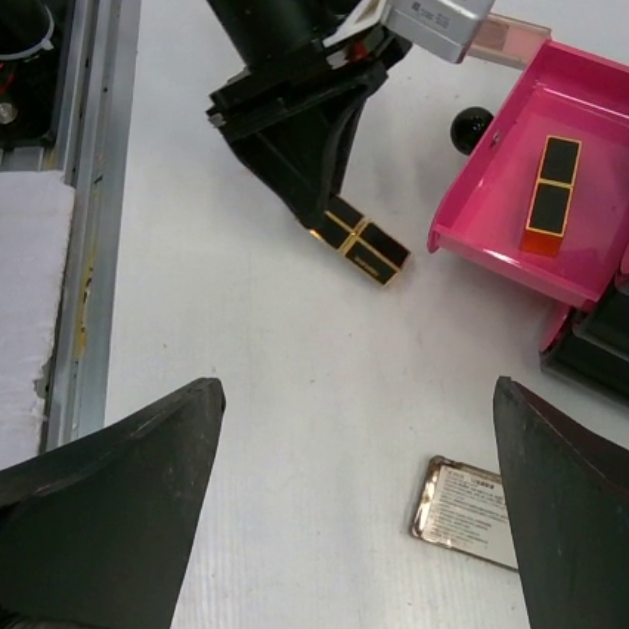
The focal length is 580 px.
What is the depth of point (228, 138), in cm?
32.3
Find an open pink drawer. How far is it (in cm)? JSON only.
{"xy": [485, 219], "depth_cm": 35.6}
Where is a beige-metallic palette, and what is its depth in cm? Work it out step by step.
Pixel: (467, 511)
Opposite edges: (461, 552), (488, 471)
Span in the image = √((488 − 461)² + (552 − 471)²) = 85 px
Physical span ≈ 5.1 cm
Depth = focal length × physical span / span in the image = 580 × 5.1 / 85 = 34.8 cm
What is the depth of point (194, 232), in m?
0.42
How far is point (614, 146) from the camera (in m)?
0.38
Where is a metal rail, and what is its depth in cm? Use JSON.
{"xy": [86, 189], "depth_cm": 43.2}
